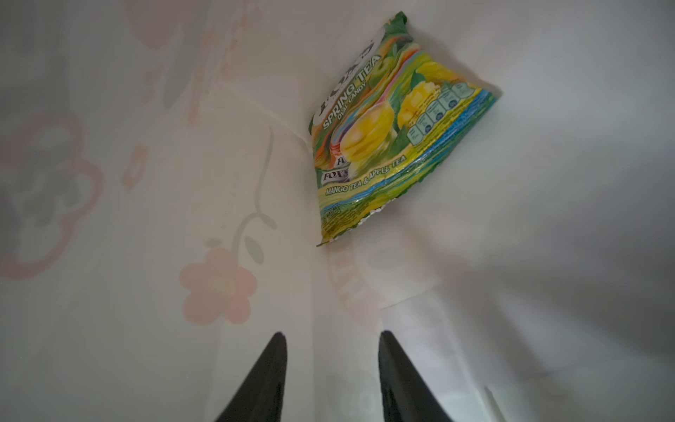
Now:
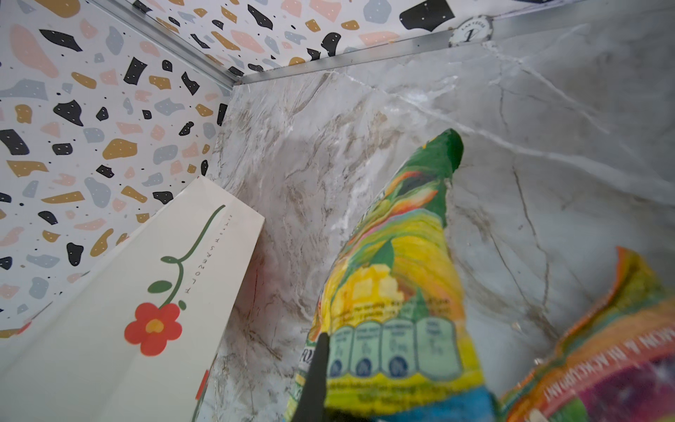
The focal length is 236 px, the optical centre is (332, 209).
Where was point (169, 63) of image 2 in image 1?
out of view
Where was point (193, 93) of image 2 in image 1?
out of view
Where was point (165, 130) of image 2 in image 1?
out of view
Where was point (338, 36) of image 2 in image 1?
out of view
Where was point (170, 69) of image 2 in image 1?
out of view
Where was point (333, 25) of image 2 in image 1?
out of view
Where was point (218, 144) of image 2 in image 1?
out of view
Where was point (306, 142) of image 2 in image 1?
out of view
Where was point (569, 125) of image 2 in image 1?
out of view
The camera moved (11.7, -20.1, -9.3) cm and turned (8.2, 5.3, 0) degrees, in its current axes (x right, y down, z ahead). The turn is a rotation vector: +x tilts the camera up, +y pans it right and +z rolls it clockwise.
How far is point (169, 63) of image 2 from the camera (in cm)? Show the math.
Match in image 1: out of view, so can't triangulate
Depth by eye ≈ 54.3 cm
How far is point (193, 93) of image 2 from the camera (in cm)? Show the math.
Match in image 1: out of view, so can't triangulate
Depth by eye ≈ 59.1 cm
